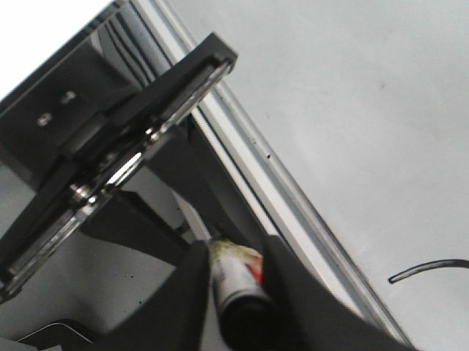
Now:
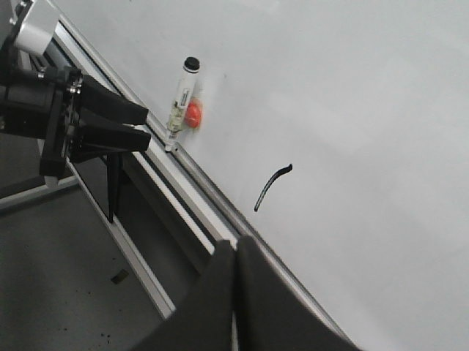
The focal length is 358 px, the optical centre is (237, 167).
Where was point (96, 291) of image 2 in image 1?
hidden
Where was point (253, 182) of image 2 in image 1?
[397, 247]
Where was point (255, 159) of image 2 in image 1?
[411, 223]
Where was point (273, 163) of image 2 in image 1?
[451, 243]
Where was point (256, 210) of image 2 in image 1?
[391, 282]
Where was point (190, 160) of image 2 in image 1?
[288, 176]
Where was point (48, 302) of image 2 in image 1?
[117, 250]
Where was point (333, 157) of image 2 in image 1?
out of view
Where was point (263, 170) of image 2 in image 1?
[424, 242]
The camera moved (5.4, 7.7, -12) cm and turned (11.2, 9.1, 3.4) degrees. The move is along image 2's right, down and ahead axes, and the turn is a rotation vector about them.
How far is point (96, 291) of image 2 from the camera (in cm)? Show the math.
In image 1: hidden, so can't triangulate
Depth ≈ 113.1 cm
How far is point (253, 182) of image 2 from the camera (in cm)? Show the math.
In image 1: (397, 247)
Lens distortion: small
Corrected for the turn = (397, 247) rotated by (-11.2, -9.1, -3.4) degrees = (347, 309)
Disparity in y = 309 - 182 = 127 px
Pixels from centre = 309 - 167 = 142 px
Depth = (focal length * move down - pixels from centre * move ahead) / disparity = (358 * 7.7 - 142 * (-12)) / 127 = (2756.6 - (-1704)) / 127 = 4460.6 / 127 = 35.1 cm
